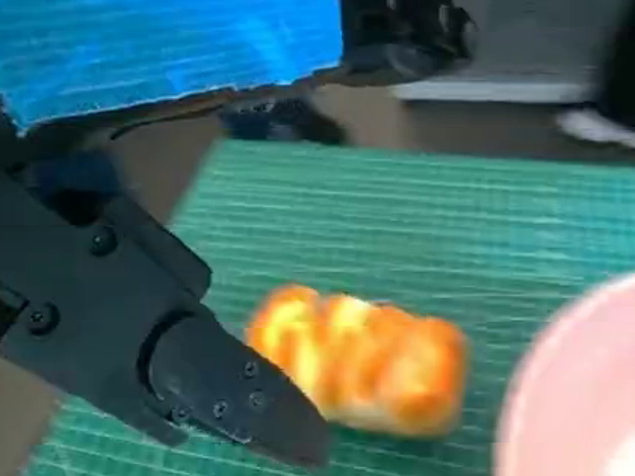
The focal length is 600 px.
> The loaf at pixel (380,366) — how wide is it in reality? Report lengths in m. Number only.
0.060
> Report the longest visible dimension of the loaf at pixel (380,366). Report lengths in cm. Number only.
10.9
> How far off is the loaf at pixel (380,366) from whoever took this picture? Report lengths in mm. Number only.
279
